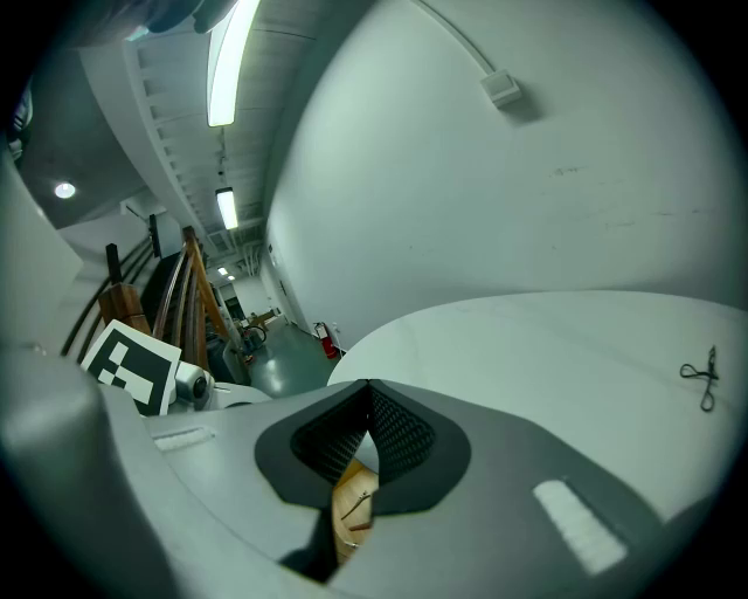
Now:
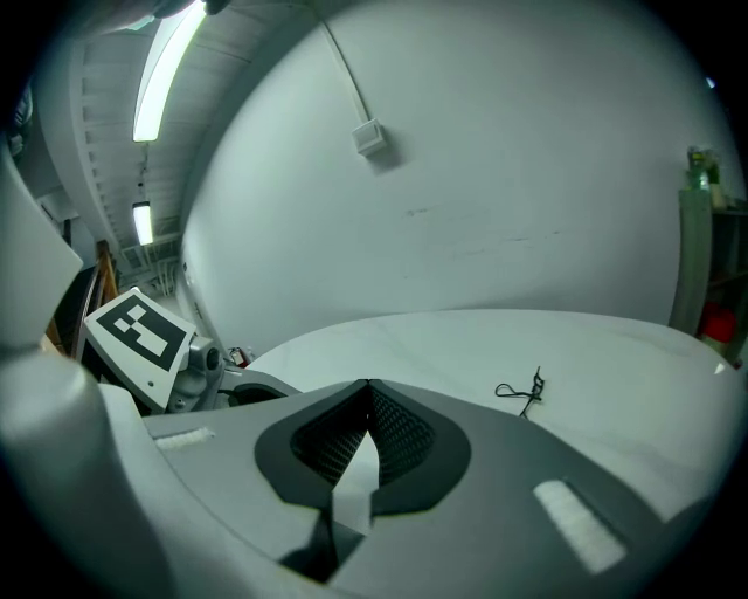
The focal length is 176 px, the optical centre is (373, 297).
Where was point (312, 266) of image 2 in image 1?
[427, 235]
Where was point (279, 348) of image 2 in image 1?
[392, 325]
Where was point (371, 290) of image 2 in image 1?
[504, 262]
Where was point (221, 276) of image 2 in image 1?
[309, 255]
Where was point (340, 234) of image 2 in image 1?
[468, 196]
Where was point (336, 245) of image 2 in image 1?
[461, 208]
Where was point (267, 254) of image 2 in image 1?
[366, 226]
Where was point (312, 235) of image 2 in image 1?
[429, 199]
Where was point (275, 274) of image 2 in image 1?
[375, 247]
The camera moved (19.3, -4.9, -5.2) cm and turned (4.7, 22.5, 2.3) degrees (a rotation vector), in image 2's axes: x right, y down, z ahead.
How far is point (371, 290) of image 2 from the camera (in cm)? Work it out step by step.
Same point in image 1: (504, 262)
Lens distortion: too large to triangulate
Estimated depth ≈ 63.1 cm
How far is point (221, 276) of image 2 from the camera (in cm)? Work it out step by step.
Same point in image 1: (309, 255)
Lens distortion: too large to triangulate
Estimated depth ≈ 129.4 cm
